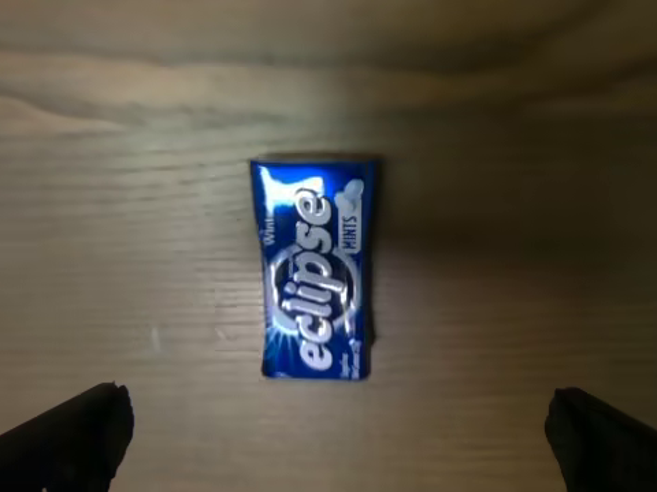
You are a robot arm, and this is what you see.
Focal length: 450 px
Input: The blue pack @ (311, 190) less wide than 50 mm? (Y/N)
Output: Y
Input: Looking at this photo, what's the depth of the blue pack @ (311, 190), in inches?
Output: The camera is 5.5 in from the blue pack @ (311, 190).
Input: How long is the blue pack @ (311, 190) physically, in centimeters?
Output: Roughly 7.6 cm.
